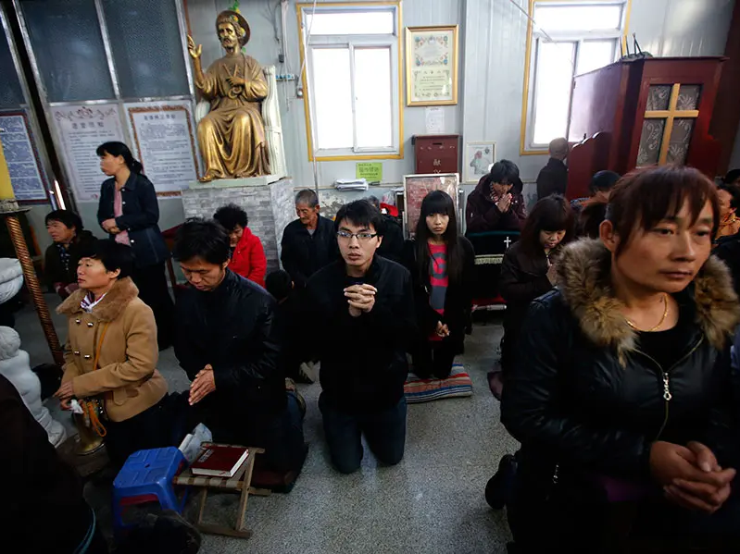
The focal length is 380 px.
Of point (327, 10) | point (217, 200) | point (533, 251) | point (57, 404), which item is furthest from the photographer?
point (327, 10)

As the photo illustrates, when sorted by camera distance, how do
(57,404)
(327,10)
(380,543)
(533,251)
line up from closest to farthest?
(380,543) → (533,251) → (57,404) → (327,10)

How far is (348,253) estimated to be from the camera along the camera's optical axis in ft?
6.26

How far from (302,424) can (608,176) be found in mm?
2977

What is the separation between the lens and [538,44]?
17.5 ft

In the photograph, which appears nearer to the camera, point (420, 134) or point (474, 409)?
point (474, 409)

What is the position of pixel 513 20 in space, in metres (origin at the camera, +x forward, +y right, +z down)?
(5.18, 1.96, -3.51)

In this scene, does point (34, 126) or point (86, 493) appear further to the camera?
point (34, 126)

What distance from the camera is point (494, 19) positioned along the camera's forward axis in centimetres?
516

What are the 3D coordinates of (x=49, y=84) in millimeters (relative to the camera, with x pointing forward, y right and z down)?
(5164, -4482, -2695)

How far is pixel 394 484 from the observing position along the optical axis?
217 centimetres

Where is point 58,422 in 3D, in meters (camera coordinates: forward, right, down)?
(2.67, -2.24, 1.05)

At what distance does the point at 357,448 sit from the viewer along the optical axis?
2.26m

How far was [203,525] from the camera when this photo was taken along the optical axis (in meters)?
1.90

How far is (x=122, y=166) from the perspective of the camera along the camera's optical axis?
10.8 ft

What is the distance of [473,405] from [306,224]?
2088mm

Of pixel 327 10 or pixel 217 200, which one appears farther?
pixel 327 10

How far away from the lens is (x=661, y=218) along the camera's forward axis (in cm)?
96

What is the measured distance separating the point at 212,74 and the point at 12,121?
347 cm

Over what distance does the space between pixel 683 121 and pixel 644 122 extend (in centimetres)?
47

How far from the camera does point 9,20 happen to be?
16.2ft

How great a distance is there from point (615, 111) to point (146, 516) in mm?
5264

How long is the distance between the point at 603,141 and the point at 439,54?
2.53 metres
